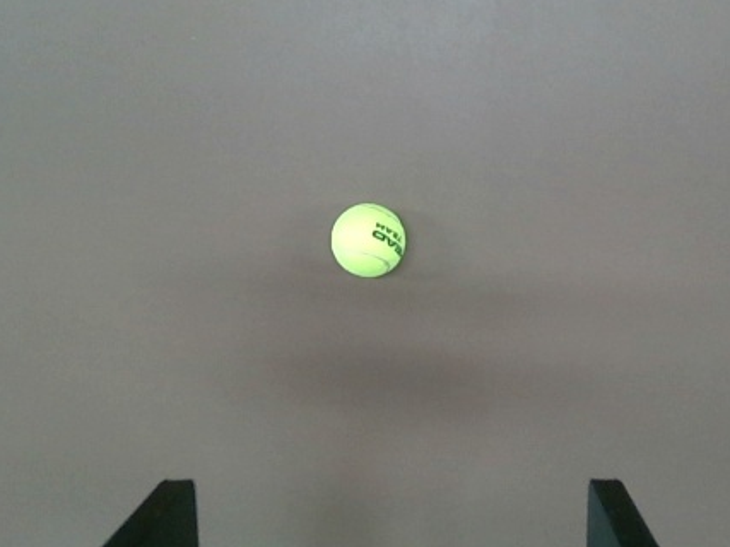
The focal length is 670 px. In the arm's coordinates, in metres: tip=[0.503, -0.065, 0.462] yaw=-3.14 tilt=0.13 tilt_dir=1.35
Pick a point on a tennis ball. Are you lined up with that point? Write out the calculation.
Tennis ball: pixel (368, 231)
Going straight down, the gripper lands at: (439, 200)
Offset right in the image ≈ -0.059 m
Offset up in the image ≈ -0.018 m
Image right, in the arm's axes = (cos(yaw), sin(yaw)) = (cos(-3.14), sin(-3.14)) = (-1.000, -0.002)
Image up, in the arm's axes = (-sin(yaw), cos(yaw)) = (0.002, -1.000)
Move = offset right × image right + offset up × image up = -0.059 × (-1.000, -0.002) + (-0.018) × (0.002, -1.000) = (0.059, 0.018) m
Target = tip + move = (0.503, -0.065) + (0.059, 0.018) = (0.562, -0.047) m
Distance to move = √(0.059² + 0.018²) = 0.062 m
Lined up (within 0.02 m)? 0.062 ≥ 0.02, so no
